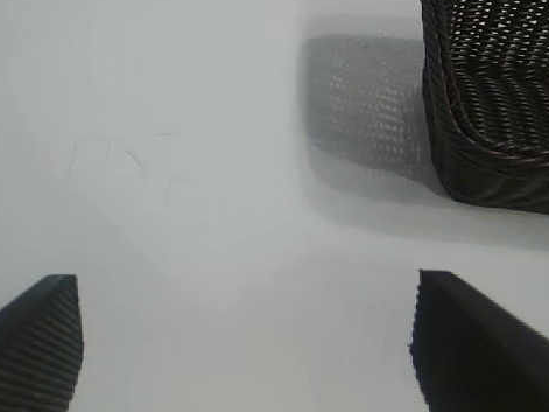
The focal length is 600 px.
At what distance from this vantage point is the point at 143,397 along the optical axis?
340 mm

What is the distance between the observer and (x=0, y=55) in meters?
0.484

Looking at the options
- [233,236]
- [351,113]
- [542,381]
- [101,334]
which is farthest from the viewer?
[351,113]

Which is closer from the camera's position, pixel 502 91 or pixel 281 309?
pixel 281 309

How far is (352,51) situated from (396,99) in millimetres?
64

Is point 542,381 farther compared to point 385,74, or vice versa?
point 385,74

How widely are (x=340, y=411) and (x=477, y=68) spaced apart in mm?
312

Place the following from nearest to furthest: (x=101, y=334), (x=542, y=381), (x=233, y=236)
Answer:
(x=542, y=381) → (x=101, y=334) → (x=233, y=236)

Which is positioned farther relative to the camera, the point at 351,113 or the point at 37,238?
the point at 351,113

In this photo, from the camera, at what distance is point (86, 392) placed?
33.9 cm

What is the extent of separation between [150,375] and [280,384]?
0.074m

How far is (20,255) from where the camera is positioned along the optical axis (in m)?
0.381

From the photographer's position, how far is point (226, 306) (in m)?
0.377

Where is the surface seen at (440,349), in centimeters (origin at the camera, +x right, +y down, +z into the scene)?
(3.1, 2.7, 11.5)

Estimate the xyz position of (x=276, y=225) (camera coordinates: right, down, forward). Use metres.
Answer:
(0.002, 0.014, 0.415)

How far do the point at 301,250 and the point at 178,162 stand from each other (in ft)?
0.367

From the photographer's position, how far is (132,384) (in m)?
0.344

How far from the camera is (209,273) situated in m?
0.388

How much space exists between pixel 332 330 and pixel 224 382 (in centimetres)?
7.3

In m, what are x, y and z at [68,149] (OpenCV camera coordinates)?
(-0.151, -0.041, 0.435)

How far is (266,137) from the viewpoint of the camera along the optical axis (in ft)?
1.513

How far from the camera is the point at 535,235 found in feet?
1.414

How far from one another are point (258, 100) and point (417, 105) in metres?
0.132
